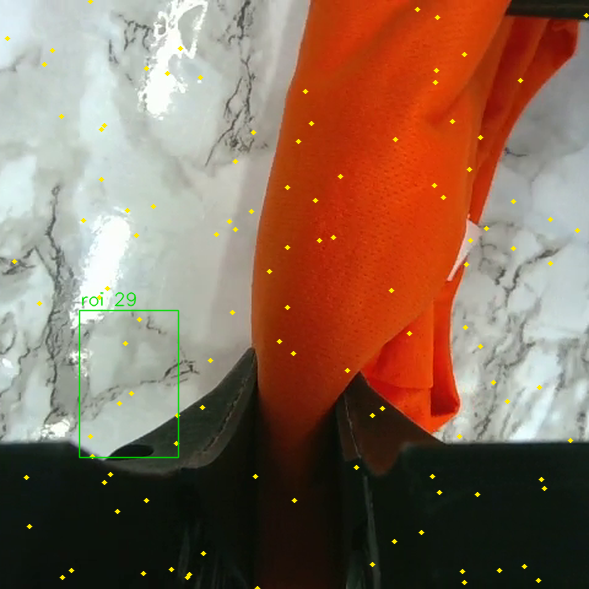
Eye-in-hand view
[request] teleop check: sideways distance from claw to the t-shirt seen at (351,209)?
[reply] right 1.3 cm
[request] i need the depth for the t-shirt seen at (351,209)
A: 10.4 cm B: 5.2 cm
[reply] A
